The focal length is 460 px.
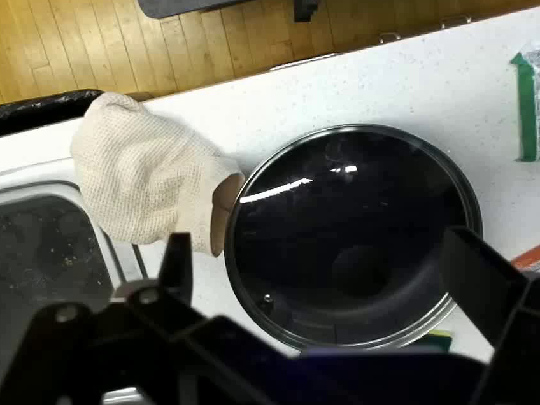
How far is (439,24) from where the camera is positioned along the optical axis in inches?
54.54

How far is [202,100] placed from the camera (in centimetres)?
52.5

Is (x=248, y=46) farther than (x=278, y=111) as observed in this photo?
Yes

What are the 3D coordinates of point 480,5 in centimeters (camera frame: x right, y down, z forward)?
(59.4, -56.1, 137.2)

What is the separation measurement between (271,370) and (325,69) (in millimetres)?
475

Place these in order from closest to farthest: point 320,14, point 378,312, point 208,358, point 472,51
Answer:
1. point 208,358
2. point 472,51
3. point 378,312
4. point 320,14

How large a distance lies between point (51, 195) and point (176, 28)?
0.944m

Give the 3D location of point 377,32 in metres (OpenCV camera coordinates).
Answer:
(0.312, -0.497, 1.385)

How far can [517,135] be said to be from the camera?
55.0 cm

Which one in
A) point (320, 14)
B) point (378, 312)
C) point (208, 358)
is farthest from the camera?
point (320, 14)

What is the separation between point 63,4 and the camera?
1.318 meters

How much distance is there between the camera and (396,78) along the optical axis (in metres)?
0.525

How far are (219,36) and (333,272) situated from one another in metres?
1.002

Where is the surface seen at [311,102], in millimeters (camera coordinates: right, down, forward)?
(46, -114, 530)

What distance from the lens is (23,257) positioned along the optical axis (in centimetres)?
72.3

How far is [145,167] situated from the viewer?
1.626 feet

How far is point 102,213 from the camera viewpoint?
19.50 inches

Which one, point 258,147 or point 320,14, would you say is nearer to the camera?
point 258,147

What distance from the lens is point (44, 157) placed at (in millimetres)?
541

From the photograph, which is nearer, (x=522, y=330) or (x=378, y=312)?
(x=522, y=330)

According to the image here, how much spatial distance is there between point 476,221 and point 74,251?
0.574 meters

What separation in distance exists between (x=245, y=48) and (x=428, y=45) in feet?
3.119

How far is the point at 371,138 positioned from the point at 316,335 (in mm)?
247
